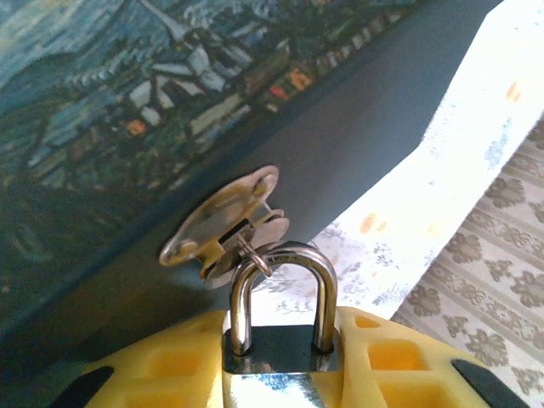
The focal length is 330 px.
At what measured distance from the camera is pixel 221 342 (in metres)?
0.075

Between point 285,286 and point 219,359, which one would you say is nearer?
point 219,359

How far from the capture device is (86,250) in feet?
0.169

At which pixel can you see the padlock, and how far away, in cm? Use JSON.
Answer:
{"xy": [278, 347], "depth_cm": 7.8}

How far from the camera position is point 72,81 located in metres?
0.053

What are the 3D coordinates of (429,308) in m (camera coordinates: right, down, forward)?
(0.331, 0.223, 0.703)

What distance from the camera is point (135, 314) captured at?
0.225 feet

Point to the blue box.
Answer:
(357, 144)

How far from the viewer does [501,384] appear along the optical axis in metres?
0.058

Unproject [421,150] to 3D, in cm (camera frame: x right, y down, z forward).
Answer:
(17.7, -6.6, 39.9)

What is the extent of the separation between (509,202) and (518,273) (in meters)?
0.143

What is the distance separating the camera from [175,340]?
0.074m

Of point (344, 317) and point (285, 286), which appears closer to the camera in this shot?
point (344, 317)

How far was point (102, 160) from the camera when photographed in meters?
0.052

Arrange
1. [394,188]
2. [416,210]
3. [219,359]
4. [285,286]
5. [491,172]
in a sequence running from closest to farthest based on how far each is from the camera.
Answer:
[219,359], [285,286], [394,188], [416,210], [491,172]

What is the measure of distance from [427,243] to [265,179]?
1.961ft

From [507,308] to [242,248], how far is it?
2.423 ft

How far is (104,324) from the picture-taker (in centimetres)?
6.3

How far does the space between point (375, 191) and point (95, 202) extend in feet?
1.179
